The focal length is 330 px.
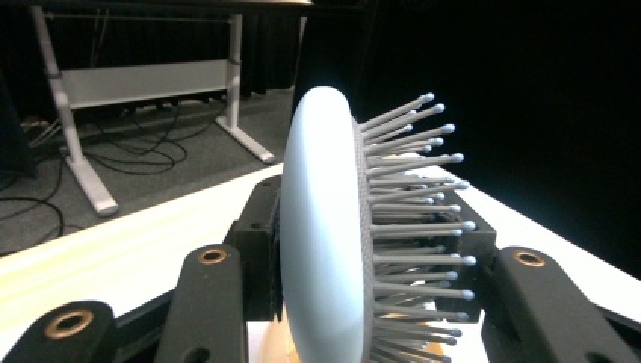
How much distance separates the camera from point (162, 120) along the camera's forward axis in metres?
1.75

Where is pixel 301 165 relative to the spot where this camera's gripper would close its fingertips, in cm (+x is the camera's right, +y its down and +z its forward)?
(-1.4, -1.1, -4.1)

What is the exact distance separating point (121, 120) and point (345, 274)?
1.93m

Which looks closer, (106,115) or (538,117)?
(538,117)

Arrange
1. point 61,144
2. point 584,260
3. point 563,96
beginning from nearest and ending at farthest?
point 584,260 → point 563,96 → point 61,144

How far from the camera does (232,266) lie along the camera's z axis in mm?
67

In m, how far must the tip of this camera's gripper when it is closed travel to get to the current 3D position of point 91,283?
0.28

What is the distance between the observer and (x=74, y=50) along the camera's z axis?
1.24 metres

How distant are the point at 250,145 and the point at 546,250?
1.43m

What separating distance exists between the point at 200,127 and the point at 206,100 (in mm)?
322

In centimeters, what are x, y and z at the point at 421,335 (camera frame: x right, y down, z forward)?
(2.3, 3.6, 7.6)

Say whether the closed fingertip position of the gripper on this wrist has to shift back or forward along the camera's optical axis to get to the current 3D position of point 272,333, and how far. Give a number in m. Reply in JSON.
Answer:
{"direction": "forward", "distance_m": 0.063}

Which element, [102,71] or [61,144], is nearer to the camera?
[102,71]

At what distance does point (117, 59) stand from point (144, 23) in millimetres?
188

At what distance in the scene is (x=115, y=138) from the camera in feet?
5.04

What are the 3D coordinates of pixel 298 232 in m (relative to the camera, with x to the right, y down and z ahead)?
(-0.005, 0.011, 0.069)

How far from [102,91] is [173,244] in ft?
4.20

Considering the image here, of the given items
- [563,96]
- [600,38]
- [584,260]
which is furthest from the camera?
[563,96]

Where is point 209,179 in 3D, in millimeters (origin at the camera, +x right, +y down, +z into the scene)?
(-487, -10, 1437)

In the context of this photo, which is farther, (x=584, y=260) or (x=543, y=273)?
(x=584, y=260)

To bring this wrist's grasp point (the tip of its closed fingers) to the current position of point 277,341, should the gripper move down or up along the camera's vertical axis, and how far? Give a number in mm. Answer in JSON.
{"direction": "down", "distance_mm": 79}

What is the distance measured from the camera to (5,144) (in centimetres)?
101.2

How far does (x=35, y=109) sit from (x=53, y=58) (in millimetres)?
447

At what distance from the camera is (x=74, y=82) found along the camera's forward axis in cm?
121.5

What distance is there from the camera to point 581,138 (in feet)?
3.28

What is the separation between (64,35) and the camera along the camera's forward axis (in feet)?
3.92

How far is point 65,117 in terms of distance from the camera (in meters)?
1.20
